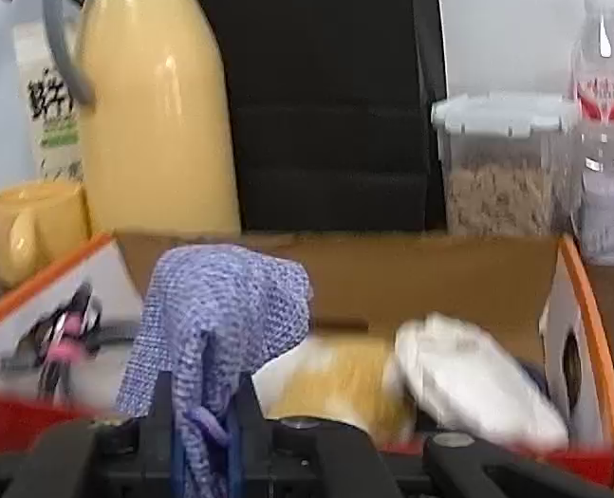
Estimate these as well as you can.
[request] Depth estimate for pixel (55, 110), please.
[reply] 27.5 in
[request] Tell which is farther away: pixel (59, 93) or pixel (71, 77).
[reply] pixel (59, 93)
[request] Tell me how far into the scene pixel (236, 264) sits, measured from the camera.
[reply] 5.9 in
